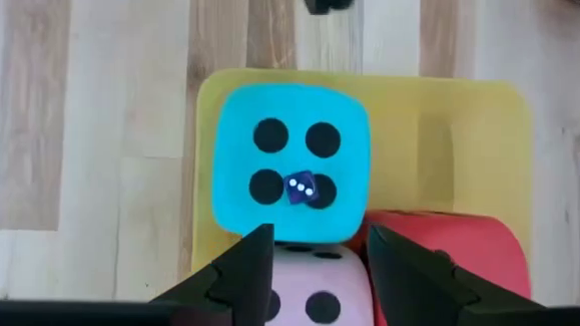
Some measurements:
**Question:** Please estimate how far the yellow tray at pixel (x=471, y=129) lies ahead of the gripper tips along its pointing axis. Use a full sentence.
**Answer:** The axial distance from the jaws to the yellow tray at pixel (x=471, y=129) is 14.9 cm.

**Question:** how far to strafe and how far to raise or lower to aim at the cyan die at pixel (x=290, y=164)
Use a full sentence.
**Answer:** In the plane at right angles to the fingers, the tool must move to align with the cyan die at pixel (x=290, y=164) by 1.2 cm left and 0.7 cm up.

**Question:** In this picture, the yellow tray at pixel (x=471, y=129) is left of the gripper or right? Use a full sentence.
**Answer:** For alignment with the yellow tray at pixel (x=471, y=129), the direction of travel is right.

